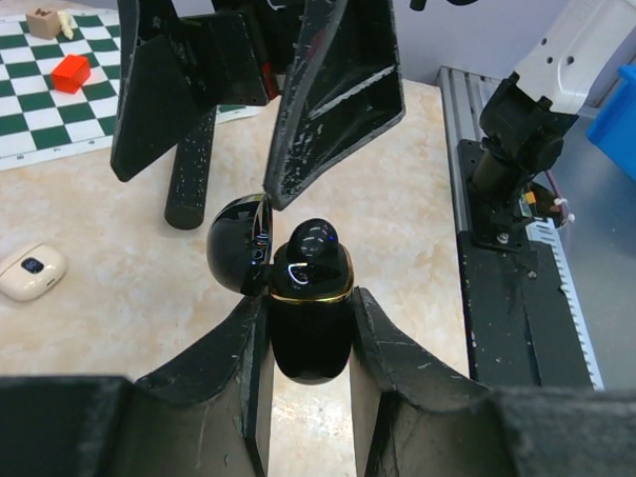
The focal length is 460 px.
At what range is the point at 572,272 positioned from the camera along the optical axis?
53.0 centimetres

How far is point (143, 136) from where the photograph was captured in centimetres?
22.3

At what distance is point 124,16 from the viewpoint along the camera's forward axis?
0.219 m

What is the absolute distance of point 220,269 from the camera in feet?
0.404

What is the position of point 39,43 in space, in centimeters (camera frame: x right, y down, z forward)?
(-39.4, -27.6, 63.1)

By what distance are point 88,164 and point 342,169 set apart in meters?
0.297

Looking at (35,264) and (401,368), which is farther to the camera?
(35,264)

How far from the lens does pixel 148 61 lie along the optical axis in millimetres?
219

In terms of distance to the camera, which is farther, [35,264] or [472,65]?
[472,65]

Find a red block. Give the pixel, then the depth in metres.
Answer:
(71, 73), 0.565 metres

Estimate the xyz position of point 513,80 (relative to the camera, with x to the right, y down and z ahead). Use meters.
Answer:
(0.206, -0.167, 0.482)

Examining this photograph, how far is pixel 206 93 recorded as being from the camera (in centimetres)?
25.5

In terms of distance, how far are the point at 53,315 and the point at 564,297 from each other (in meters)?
0.509

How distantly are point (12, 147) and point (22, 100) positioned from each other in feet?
0.299

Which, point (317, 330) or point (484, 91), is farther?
point (484, 91)

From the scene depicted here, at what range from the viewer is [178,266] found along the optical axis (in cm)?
43.8

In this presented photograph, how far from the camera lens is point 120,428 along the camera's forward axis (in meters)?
0.037

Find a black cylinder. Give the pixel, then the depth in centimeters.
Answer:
(192, 173), 47.6 centimeters

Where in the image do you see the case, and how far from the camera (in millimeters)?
(309, 340), 113 millimeters

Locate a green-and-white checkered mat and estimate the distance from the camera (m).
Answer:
(3, 119), 0.522 m

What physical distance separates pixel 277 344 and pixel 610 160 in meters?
0.757
